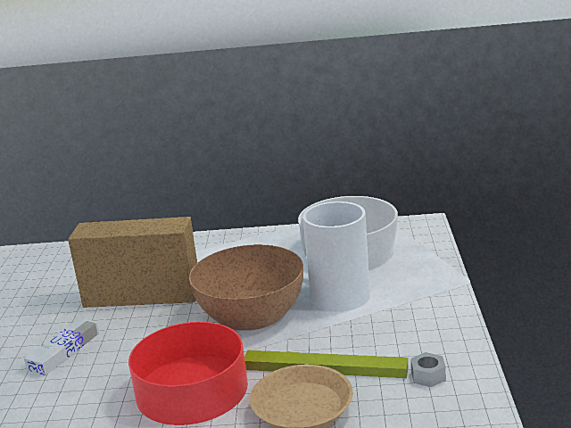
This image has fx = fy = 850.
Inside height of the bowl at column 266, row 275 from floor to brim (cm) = 5cm
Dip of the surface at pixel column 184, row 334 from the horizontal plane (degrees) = 90 deg
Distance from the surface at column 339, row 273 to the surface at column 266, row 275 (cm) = 11cm
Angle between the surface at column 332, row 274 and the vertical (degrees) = 0 deg
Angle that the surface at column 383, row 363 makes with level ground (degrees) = 1 deg
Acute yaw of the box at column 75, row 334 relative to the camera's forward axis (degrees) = 31 deg
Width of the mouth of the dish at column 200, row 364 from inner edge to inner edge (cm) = 11cm
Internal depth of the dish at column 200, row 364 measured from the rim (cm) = 4cm
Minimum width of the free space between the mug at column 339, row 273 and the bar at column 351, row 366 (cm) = 10cm
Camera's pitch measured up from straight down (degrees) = 66 deg
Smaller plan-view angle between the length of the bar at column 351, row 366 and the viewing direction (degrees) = 75 deg
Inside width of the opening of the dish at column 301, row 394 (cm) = 9cm
